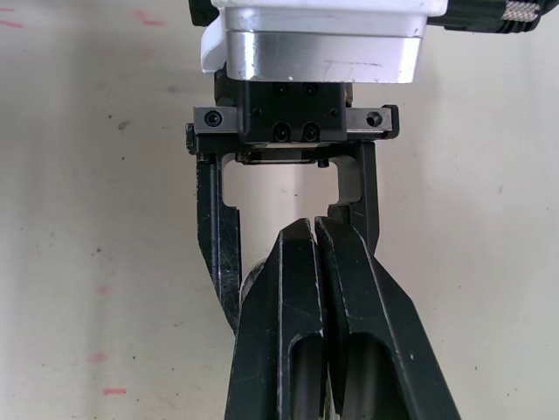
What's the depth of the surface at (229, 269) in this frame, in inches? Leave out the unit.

4.9

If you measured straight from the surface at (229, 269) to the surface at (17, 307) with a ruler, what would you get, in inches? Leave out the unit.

5.4

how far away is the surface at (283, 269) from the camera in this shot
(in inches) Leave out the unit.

2.7

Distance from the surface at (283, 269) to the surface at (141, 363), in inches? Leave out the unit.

6.0

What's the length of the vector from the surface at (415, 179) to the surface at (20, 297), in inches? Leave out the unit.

9.3

